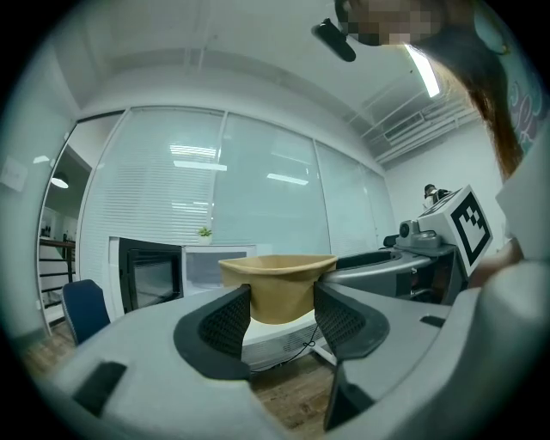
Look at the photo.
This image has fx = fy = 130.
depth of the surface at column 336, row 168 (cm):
155.3
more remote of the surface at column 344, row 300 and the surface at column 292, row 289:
surface at column 292, row 289
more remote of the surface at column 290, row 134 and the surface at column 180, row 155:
surface at column 290, row 134
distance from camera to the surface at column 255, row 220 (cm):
95.7
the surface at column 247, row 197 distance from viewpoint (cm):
96.4
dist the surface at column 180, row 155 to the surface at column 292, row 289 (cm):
117.8
